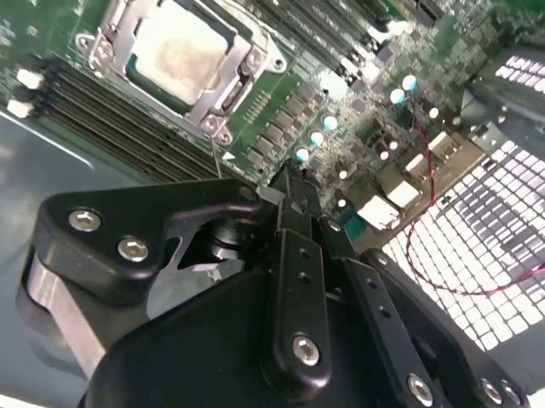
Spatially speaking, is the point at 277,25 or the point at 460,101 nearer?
the point at 277,25

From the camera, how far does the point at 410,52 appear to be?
0.619 feet

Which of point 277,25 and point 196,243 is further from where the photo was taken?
point 277,25

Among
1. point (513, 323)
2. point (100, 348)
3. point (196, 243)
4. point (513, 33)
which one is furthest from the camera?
point (513, 33)

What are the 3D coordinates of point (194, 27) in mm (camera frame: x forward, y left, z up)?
(176, 40, 92)

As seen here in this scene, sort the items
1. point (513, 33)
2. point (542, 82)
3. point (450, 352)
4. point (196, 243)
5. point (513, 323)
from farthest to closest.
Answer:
point (513, 33) → point (542, 82) → point (513, 323) → point (196, 243) → point (450, 352)

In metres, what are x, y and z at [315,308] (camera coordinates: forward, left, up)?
(0.074, -0.010, -0.023)

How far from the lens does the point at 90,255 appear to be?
6.4cm

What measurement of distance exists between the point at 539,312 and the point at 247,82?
174 mm

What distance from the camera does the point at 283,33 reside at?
0.602ft

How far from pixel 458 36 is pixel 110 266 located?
0.208 metres

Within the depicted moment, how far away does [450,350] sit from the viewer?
0.087 m

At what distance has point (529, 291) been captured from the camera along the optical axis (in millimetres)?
132

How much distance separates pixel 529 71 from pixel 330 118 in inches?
3.93

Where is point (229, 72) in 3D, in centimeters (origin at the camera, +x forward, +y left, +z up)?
(18.8, 2.3, 7.2)

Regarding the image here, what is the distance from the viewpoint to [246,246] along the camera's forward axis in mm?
112

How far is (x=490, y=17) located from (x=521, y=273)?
0.137 meters

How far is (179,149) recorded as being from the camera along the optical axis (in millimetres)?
219

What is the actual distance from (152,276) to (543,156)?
178 mm

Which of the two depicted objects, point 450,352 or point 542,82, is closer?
point 450,352

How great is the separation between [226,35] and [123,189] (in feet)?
0.421

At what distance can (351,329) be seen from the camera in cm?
8.2

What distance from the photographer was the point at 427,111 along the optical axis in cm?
19.8
